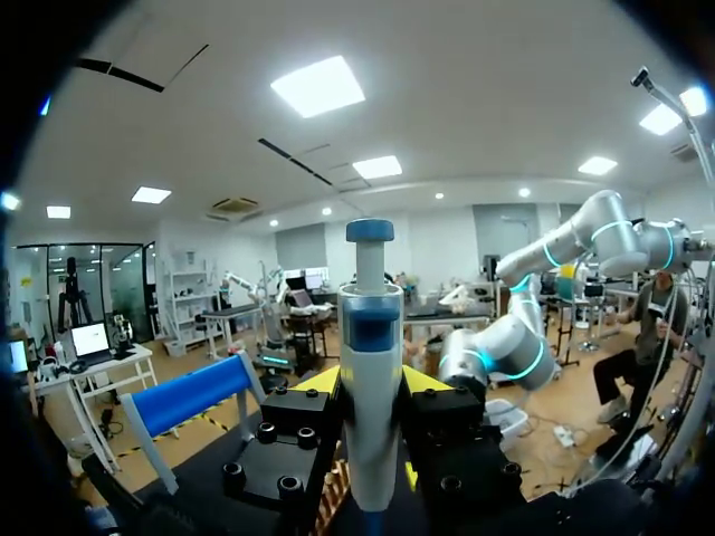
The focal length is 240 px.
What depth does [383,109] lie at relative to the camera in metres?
1.80

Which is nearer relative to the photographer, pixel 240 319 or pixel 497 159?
pixel 497 159

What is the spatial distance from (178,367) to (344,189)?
4.05m

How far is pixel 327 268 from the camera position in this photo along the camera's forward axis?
5890 mm

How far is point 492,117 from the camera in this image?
5.878ft

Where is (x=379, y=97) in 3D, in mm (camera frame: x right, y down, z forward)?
(86, -1570, 1604)

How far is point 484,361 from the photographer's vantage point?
0.42 m

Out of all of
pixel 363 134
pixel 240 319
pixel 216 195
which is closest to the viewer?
pixel 363 134

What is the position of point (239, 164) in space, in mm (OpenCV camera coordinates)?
(-1607, -1429, 2375)

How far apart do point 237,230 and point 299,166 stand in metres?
3.27

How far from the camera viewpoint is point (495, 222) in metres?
4.88

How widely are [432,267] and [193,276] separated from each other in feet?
17.18

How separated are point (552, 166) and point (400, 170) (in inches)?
101.08

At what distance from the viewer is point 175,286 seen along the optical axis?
3480 mm

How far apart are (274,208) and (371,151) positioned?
2604mm

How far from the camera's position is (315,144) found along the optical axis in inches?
91.38

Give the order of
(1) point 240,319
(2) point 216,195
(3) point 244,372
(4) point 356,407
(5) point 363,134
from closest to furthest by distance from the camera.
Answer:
1. (4) point 356,407
2. (3) point 244,372
3. (5) point 363,134
4. (2) point 216,195
5. (1) point 240,319

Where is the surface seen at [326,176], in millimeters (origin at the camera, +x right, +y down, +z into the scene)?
(-640, -1550, 3306)

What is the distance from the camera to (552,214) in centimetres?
445.8

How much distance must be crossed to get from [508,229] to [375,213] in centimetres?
320.5

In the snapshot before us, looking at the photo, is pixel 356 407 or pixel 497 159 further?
pixel 497 159

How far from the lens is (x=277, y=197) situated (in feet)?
12.54

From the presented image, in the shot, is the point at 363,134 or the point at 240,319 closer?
the point at 363,134
